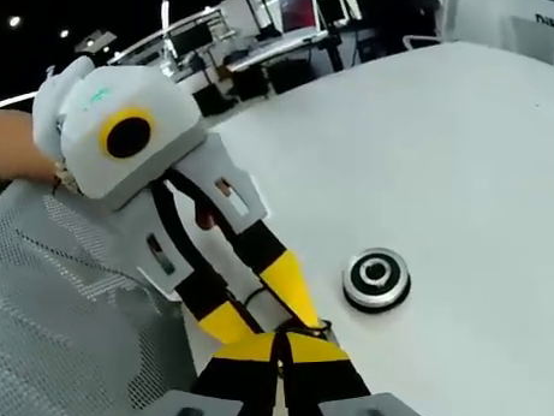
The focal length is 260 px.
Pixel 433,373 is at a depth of 10.1 cm.
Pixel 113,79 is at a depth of 8.8 cm.
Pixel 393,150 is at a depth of 26.3 cm.
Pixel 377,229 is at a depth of 19.3 cm.
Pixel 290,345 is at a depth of 9.0 cm.
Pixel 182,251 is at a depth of 13.1 cm.
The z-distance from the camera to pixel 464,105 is 29.4 cm.
